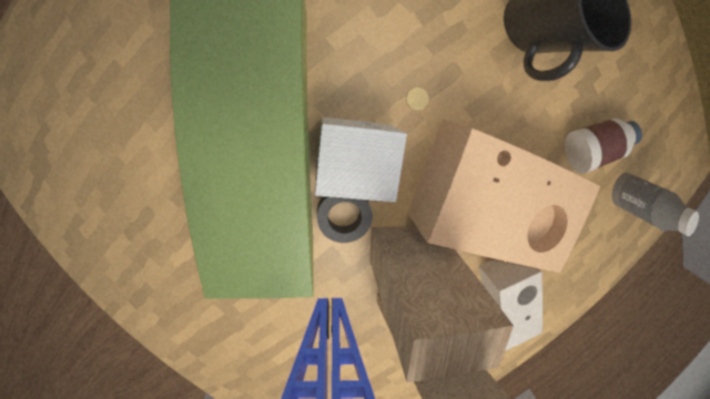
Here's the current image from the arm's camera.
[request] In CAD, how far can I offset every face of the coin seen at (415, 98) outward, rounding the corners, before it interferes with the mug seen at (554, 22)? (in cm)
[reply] about 10 cm
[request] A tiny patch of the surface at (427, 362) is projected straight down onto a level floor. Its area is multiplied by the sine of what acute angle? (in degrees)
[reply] about 90°
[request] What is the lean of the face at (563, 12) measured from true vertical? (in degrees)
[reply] about 0°
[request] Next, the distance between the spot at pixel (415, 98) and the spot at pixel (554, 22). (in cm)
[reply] about 14 cm
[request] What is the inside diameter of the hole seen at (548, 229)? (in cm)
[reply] about 5 cm
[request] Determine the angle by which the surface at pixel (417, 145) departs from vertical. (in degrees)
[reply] about 90°
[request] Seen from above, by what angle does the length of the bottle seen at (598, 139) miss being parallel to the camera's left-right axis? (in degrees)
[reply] about 17°
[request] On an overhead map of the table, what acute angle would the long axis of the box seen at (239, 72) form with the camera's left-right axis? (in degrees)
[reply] about 90°
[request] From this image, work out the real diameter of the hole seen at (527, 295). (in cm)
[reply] about 3 cm
